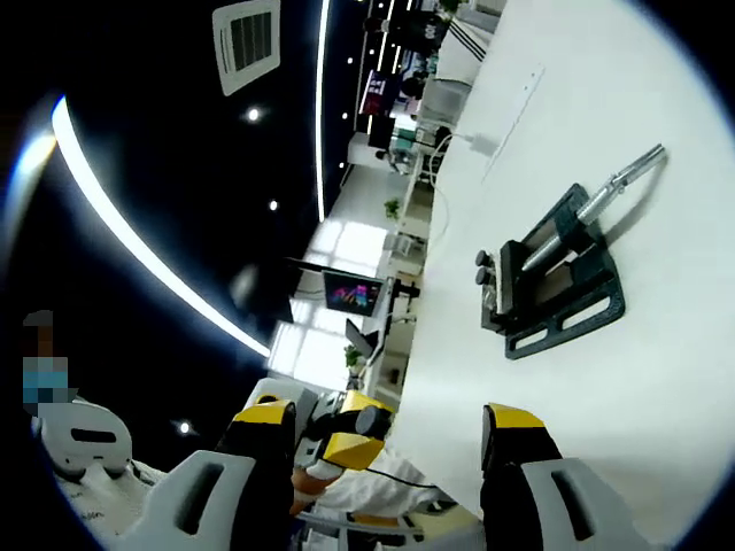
Q: Can you tell how far point (255,331) is from the camera? I need it in mm. A rough figure will do. Write numbers in words.
A: Three thousand five hundred eighty-three millimetres
Q: Tell me which of point (479,365) and point (400,352) sits nearer to the lens.
A: Point (479,365)
Q: How much is the distance from point (479,365) to point (486,341)? I need it in mm. A rough figure will do. Write numbers in words.
A: Thirty-five millimetres
Q: In three-dimensional space, how far apart are point (371,383) and point (520,139)? I need it in mm. A rough figure will do. Write numbers in words.
A: Two thousand fifty-nine millimetres
Q: Which object, point (371,383) or point (520,139), has more distance to the camera?
A: Point (371,383)
